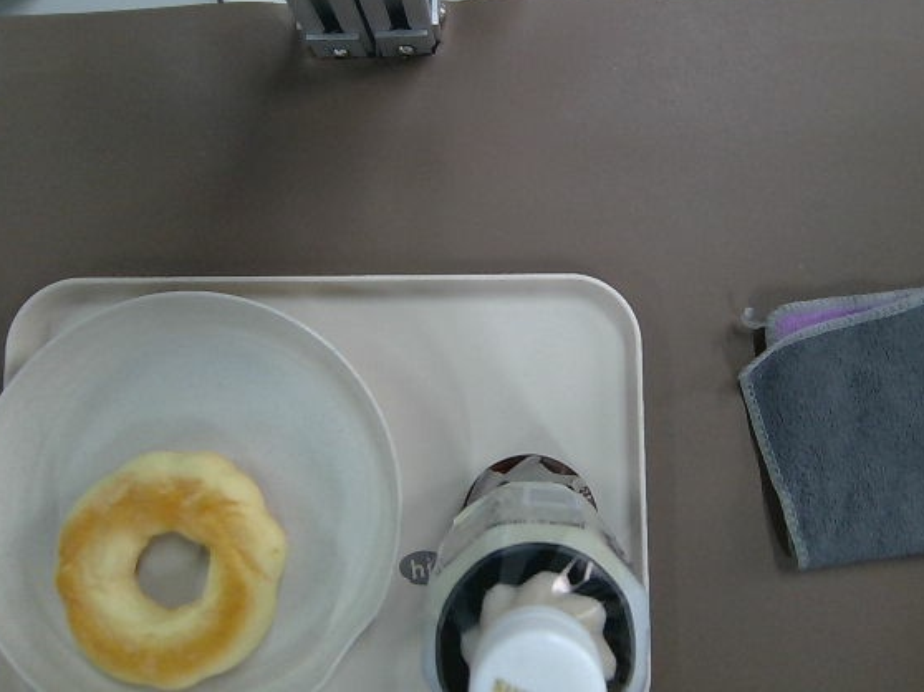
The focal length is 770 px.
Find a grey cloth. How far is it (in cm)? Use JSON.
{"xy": [890, 414], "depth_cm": 37.1}
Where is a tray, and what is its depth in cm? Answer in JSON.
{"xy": [527, 333], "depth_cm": 38.2}
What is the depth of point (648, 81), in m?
0.399
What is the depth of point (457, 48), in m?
0.401
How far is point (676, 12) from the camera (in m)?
0.403
